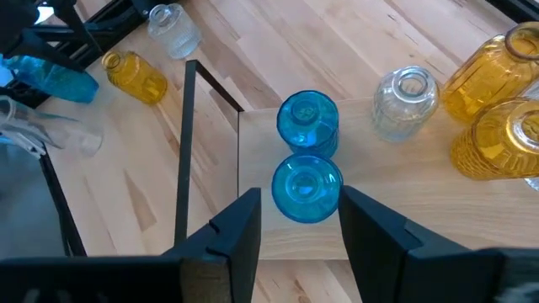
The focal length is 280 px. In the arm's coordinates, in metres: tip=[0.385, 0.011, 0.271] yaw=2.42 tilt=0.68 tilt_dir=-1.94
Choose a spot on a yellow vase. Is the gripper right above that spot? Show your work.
Yellow vase: at (133, 76)
Going straight down, the gripper lands at: (338, 219)
Error right in the image: about -0.288 m
Error up in the image: about 0.211 m
Image right, in the arm's axes = (cos(yaw), sin(yaw)) = (cos(2.42), sin(2.42)) = (-0.751, 0.661)
Image up, in the arm's axes = (-sin(yaw), cos(yaw)) = (-0.661, -0.751)
Move = error right * image right + error up * image up = -0.288 * (-0.751, 0.661) + 0.211 * (-0.661, -0.751) = (0.077, -0.349) m
Goal = tip + move = (0.385, 0.011) + (0.077, -0.349) = (0.462, -0.338) m
Distance to move = sqrt(0.077^2 + (-0.349)^2) = 0.357 m
Lined up (within 0.02 m)? 0.357 >= 0.02, so no
